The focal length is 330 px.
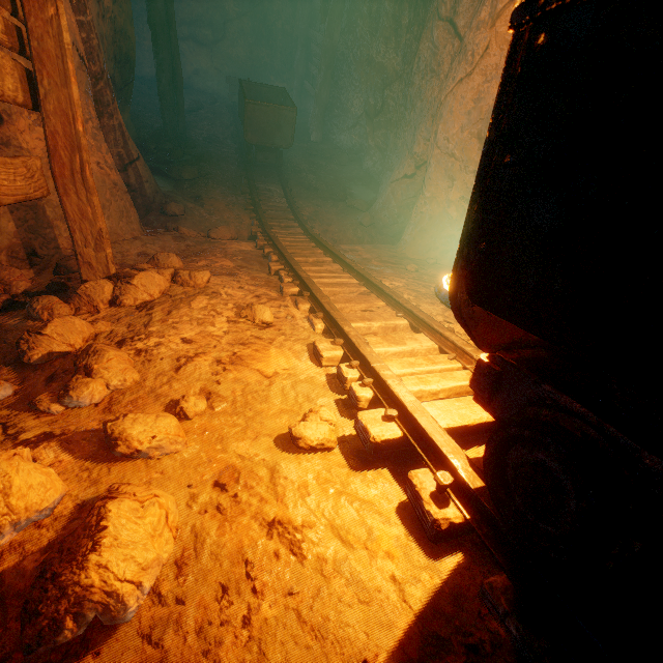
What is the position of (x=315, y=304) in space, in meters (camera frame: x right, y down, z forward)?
(-0.14, -0.24, 2.86)

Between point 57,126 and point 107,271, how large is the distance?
1.01 metres

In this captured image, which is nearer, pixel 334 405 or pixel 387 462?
pixel 387 462

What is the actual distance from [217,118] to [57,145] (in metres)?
8.98

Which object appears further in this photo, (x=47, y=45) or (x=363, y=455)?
(x=47, y=45)

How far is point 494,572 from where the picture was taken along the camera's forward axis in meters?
1.06

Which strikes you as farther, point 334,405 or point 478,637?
point 334,405

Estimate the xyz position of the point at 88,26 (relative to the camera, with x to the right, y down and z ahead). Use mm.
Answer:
(-2778, -3489, 3791)

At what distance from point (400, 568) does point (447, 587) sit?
147 millimetres

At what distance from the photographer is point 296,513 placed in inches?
48.4

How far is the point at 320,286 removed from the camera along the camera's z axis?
11.0 ft

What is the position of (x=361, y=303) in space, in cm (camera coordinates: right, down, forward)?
(27, -26, 304)

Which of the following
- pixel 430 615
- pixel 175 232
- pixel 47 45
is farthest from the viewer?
pixel 175 232

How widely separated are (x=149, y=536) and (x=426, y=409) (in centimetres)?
116

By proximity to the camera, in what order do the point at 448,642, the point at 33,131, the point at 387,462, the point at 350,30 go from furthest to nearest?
the point at 350,30
the point at 33,131
the point at 387,462
the point at 448,642

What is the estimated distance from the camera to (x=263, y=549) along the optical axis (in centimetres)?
110

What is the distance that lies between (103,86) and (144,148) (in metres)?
3.64

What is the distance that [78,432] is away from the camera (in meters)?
1.46

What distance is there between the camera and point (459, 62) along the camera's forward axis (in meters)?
4.94

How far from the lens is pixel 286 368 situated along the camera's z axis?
2121 mm

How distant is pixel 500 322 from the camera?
1165mm

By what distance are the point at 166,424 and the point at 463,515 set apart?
4.09 feet

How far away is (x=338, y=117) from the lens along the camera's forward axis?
400 inches
